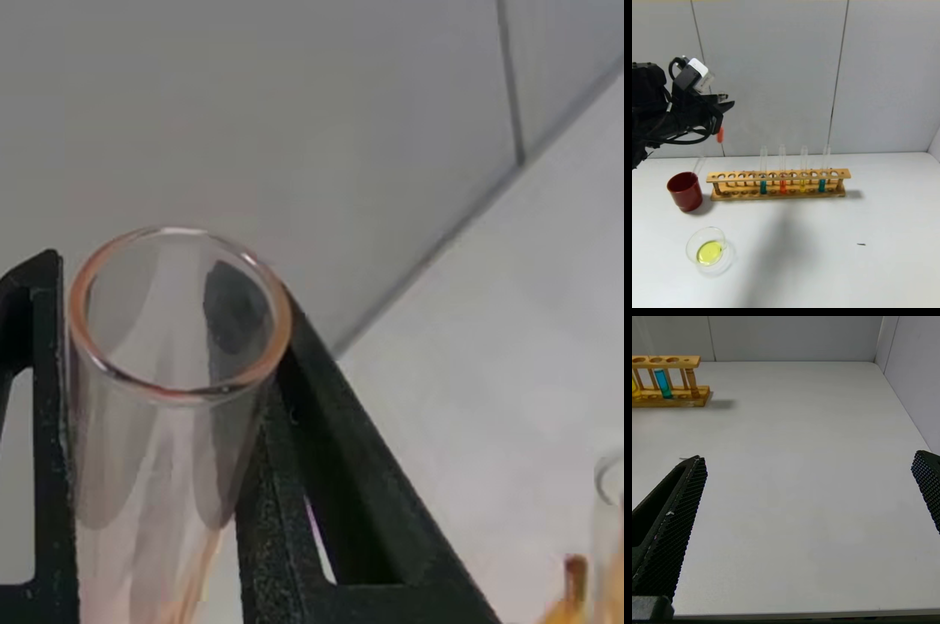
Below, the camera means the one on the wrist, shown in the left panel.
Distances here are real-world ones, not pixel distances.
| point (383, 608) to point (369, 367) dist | 41.2 centimeters |
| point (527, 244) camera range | 51.7 centimeters |
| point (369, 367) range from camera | 49.2 centimeters |
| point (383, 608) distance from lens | 8.1 centimeters |
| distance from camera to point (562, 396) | 45.9 centimeters |
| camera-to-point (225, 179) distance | 38.8 centimeters |
